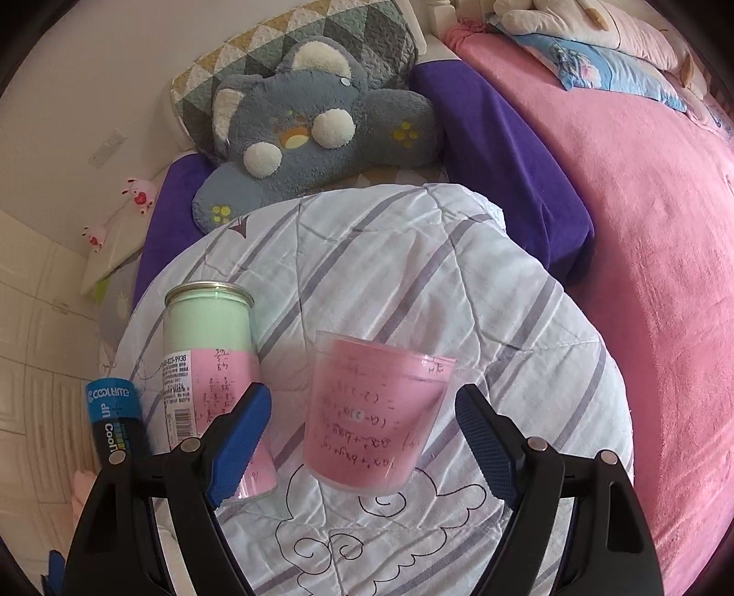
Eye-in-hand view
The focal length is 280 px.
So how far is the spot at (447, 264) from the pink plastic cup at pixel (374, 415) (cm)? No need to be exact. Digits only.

10

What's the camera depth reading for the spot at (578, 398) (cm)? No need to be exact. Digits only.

12

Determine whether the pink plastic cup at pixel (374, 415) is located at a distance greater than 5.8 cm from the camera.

Yes.

